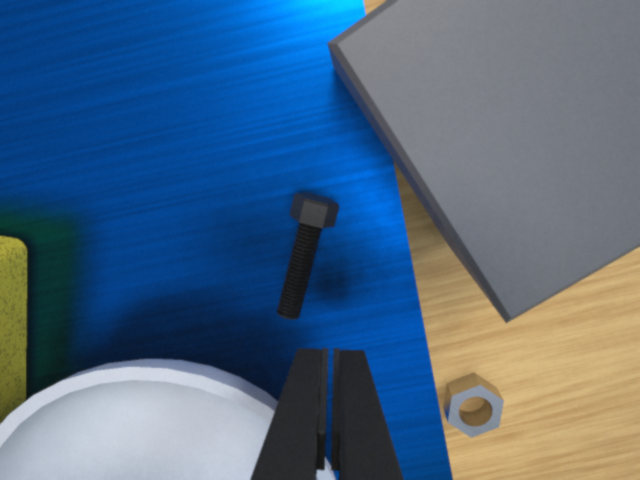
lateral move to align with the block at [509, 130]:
right: 2.5 cm
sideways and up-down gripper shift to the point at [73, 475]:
left: 6.8 cm, then down: 4.4 cm
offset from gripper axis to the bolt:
left: 0.6 cm, then up: 1.8 cm
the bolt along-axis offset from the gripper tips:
2.0 cm
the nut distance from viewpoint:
13.9 cm
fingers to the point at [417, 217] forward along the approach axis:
2.7 cm
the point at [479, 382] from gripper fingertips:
4.3 cm
